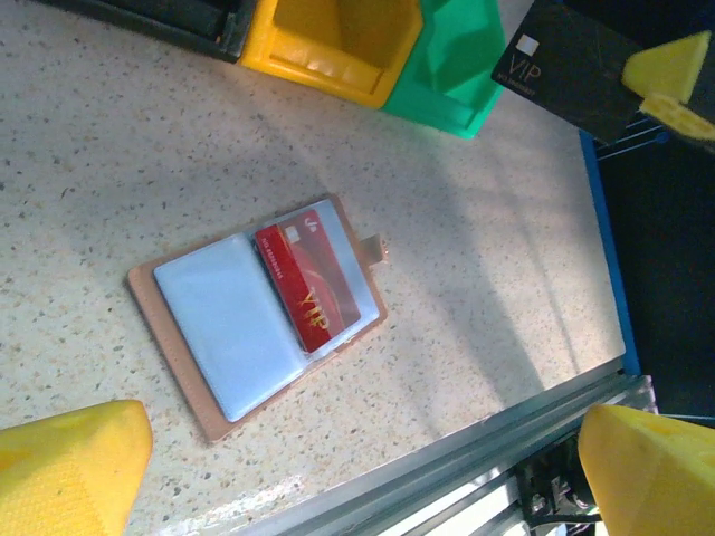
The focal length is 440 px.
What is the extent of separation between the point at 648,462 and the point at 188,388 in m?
0.216

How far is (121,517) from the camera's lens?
0.084 m

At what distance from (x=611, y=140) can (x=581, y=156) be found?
474 millimetres

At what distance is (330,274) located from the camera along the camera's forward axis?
0.996 feet

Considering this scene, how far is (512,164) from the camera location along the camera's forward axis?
1.722 feet

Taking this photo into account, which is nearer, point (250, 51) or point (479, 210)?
point (250, 51)

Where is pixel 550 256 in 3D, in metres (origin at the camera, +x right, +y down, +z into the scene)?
(0.241, -0.014, 0.543)

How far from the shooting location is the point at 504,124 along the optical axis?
1.745 feet

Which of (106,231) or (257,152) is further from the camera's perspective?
(257,152)

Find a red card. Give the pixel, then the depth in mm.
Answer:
[312,286], 291 mm

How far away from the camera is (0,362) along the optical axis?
18.9cm

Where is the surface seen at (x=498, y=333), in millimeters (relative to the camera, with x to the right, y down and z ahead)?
(143, 67, 439)

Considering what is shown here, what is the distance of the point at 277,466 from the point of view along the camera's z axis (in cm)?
26.2

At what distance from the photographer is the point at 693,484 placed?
6.3 cm

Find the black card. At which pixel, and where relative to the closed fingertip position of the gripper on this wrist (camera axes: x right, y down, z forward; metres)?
[559,67], offset (0.119, -0.153, 0.164)

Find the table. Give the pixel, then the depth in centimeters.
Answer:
[112, 145], 23.5 centimeters

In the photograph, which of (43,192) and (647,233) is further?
(647,233)

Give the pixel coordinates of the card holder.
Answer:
(219,318)

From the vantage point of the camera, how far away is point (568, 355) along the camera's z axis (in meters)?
0.527

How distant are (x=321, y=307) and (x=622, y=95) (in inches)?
8.85

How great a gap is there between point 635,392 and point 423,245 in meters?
0.486
